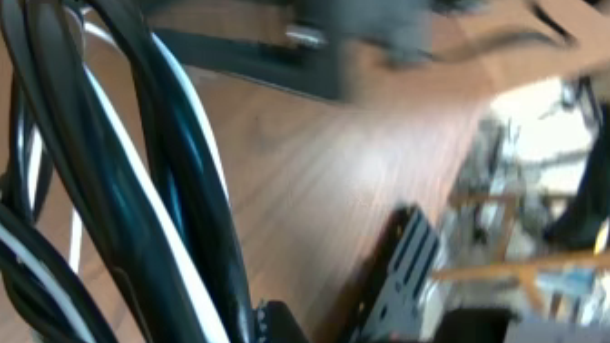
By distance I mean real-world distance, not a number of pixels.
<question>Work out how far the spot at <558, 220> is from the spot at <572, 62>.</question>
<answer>124.9 cm.</answer>
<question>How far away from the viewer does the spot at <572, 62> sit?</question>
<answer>89.7 cm.</answer>
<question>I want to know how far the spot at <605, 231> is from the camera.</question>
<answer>184.4 cm.</answer>
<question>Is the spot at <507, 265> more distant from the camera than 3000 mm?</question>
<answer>No.</answer>
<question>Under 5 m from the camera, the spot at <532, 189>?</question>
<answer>Yes.</answer>
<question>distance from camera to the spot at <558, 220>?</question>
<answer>202.9 cm.</answer>
